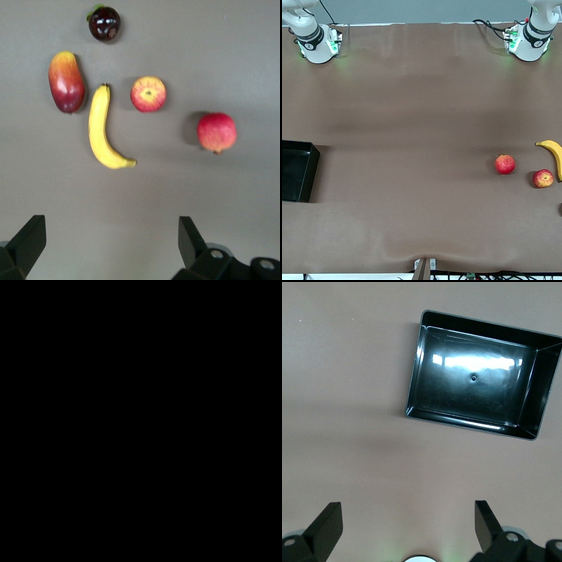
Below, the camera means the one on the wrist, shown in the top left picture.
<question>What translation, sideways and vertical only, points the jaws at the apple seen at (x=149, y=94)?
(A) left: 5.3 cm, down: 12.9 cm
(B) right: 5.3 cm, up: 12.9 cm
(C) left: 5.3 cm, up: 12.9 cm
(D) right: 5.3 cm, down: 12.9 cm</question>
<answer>B</answer>
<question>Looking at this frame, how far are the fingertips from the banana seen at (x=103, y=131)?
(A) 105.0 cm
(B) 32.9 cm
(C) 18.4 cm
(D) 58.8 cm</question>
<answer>B</answer>
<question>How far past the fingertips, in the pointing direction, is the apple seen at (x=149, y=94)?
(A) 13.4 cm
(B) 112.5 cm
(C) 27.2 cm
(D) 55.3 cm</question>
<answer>C</answer>
